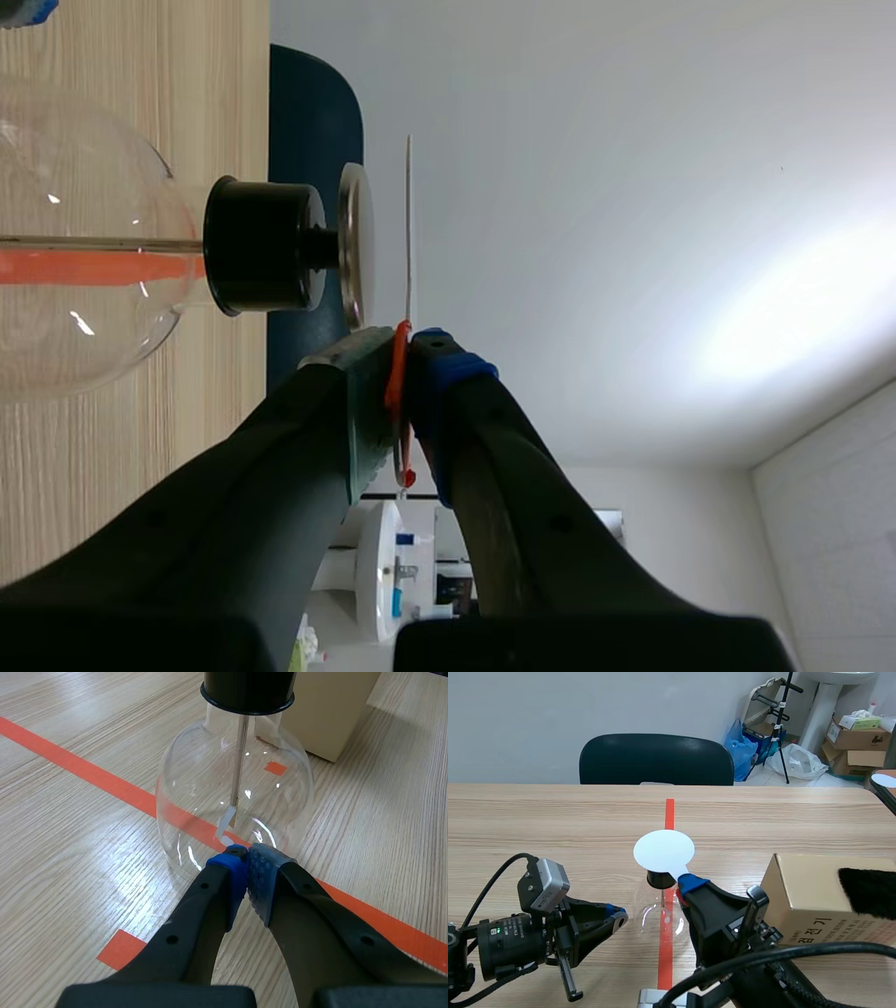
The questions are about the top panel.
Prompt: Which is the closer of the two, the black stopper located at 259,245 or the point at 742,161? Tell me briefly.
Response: The black stopper located at 259,245, by the look of it.

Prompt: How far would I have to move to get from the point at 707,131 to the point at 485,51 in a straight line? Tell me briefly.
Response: Best guess: 44.7 centimetres.

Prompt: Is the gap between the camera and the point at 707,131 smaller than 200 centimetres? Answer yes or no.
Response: Yes

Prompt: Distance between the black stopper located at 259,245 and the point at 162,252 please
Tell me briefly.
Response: Roughly 2.4 centimetres.

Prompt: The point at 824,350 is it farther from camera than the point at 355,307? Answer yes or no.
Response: Yes

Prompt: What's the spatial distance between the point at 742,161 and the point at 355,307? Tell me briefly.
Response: Roughly 114.1 centimetres in a straight line.

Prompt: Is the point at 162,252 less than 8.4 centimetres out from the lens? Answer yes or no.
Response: No

